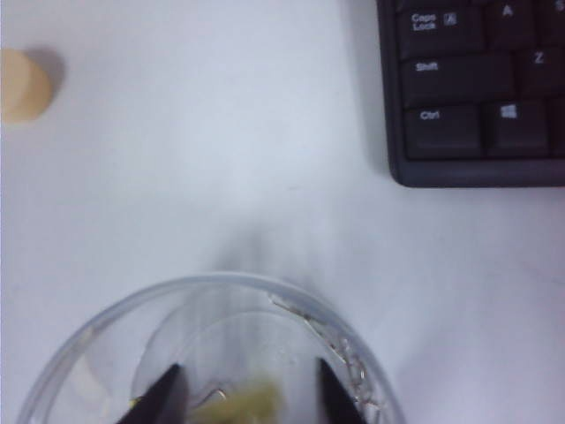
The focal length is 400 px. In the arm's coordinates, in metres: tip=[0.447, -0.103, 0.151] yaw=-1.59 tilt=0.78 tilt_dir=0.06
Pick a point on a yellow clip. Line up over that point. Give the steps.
Yellow clip: pixel (253, 402)
Spot straight below the gripper: (278, 354)
Error right in the image ≈ -0.009 m
Error up in the image ≈ -0.016 m
Image right, in the arm's axes = (cos(yaw), sin(yaw)) = (cos(-1.59), sin(-1.59)) = (-0.019, -1.000)
Image up, in the arm's axes = (-sin(yaw), cos(yaw)) = (1.000, -0.019)
Move = error right × image right + error up × image up = -0.009 × (-0.019, -1.000) + (-0.016) × (1.000, -0.019) = (-0.016, 0.009) m
Target = tip + move = (0.447, -0.103) + (-0.016, 0.009) = (0.431, -0.094) m
Length of the move = √((-0.016)² + 0.009²) = 0.018 m
Lined up already (within 0.02 m)? 0.018 < 0.02, so yes
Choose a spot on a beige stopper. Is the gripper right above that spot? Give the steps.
Beige stopper: pixel (22, 83)
Spot straight below the gripper: (278, 354)
Error right in the image ≈ -0.120 m
Error up in the image ≈ 0.117 m
Image right, in the arm's axes = (cos(yaw), sin(yaw)) = (cos(-1.59), sin(-1.59)) = (-0.019, -1.000)
Image up, in the arm's axes = (-sin(yaw), cos(yaw)) = (1.000, -0.019)
Move = error right × image right + error up × image up = -0.120 × (-0.019, -1.000) + 0.117 × (1.000, -0.019) = (0.119, 0.118) m
Target = tip + move = (0.447, -0.103) + (0.119, 0.118) = (0.566, 0.015) m
Length of the move = √(0.119² + 0.118²) = 0.168 m
Lined up (within 0.02 m)? 0.168 ≥ 0.02, so no
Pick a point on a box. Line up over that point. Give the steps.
Box: pixel (79, 340)
Spot straight below the gripper: (278, 354)
Error right in the image ≈ -0.082 m
Error up in the image ≈ 0.004 m
Image right, in the arm's axes = (cos(yaw), sin(yaw)) = (cos(-1.59), sin(-1.59)) = (-0.019, -1.000)
Image up, in the arm's axes = (-sin(yaw), cos(yaw)) = (1.000, -0.019)
Move = error right × image right + error up × image up = -0.082 × (-0.019, -1.000) + 0.004 × (1.000, -0.019) = (0.006, 0.082) m
Target = tip + move = (0.447, -0.103) + (0.006, 0.082) = (0.453, -0.021) m
Length of the move = √(0.006² + 0.082²) = 0.082 m
Lined up already (within 0.02 m)? 0.082 ≥ 0.02, so no
